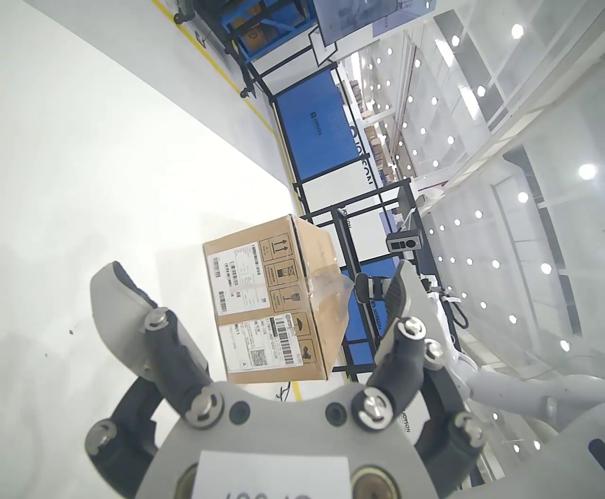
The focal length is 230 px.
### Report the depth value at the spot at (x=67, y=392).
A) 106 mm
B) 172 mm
B)

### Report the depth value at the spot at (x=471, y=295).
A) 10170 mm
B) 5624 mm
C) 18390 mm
B)

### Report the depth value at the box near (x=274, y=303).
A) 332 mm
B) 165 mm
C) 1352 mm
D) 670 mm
A)

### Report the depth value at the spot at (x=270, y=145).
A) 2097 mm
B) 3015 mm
B)

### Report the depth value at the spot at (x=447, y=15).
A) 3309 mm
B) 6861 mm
A)

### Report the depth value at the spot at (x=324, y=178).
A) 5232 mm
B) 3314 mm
B)

